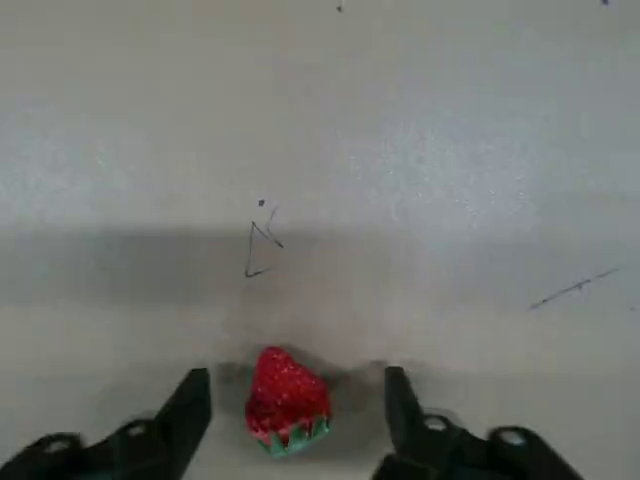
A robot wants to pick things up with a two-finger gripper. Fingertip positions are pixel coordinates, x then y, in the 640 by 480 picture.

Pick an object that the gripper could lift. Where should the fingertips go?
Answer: [[252, 443], [323, 342]]

